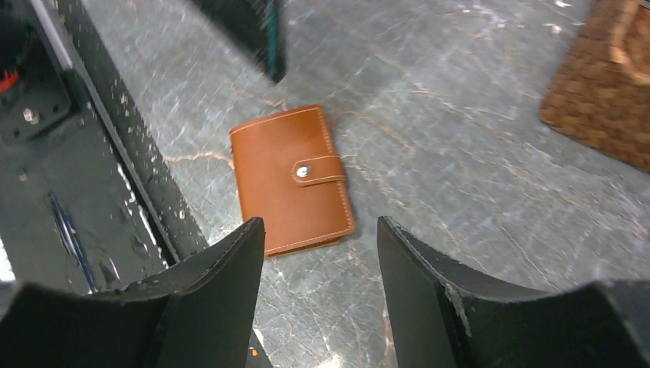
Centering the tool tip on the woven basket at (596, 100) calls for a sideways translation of 0.169 m to the right.
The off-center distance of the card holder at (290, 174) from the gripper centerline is 0.024 m to the left.
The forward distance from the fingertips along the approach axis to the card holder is 0.080 m.
